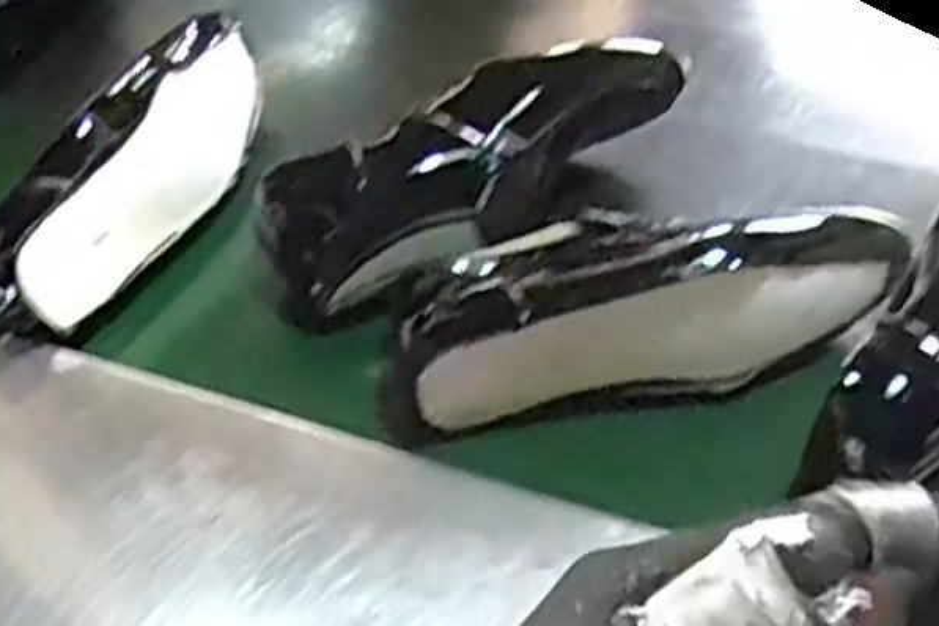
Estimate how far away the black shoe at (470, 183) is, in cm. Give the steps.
Opposite edges: (273, 267), (683, 65)
Real size parallel to the image plane ~ 27.4 cm
Size in the image = sqrt((683 - 273)**2 + (267 - 65)**2) = 457 px
Focal length ~ 1160 px
Depth = focal length * real size / size in the image = 1160 * 27.4 / 457 = 69.5 cm
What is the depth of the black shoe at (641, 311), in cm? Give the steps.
Opposite edges: (390, 345), (902, 270)
Real size parallel to the image plane ~ 27.0 cm
Size in the image = sqrt((902 - 390)**2 + (345 - 270)**2) = 517 px
Depth = focal length * real size / size in the image = 1160 * 27.0 / 517 = 60.6 cm
